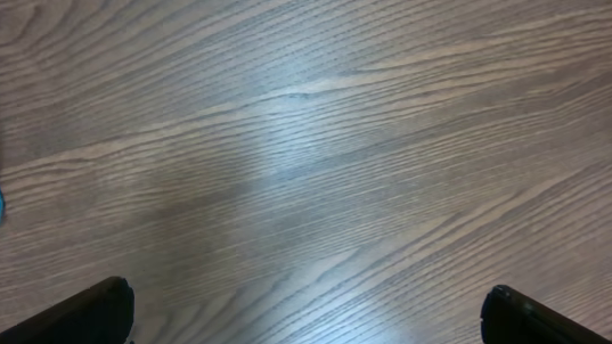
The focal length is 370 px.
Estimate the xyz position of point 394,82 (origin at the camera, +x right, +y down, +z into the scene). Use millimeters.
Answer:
(86, -87, 355)

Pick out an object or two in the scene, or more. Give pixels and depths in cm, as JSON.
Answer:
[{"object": "wooden table", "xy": [309, 132], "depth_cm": 34.5}]

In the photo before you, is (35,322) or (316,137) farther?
(316,137)

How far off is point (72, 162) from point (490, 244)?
403 mm

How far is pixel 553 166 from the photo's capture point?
1.266ft

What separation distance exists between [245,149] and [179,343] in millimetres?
185

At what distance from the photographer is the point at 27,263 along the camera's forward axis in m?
0.313

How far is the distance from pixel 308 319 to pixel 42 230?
246 mm

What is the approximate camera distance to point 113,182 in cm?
32.1

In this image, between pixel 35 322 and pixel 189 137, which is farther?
pixel 189 137

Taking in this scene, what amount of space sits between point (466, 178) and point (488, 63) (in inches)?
4.68

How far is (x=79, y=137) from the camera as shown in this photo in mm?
315

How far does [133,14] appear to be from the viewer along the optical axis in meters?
0.317

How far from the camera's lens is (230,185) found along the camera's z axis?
1.102 feet

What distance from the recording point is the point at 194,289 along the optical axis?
335mm

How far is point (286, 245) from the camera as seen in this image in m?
0.346

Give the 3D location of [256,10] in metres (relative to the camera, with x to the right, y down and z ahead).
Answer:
(-0.044, -0.146, 0.333)

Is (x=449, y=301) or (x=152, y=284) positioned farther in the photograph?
(x=449, y=301)
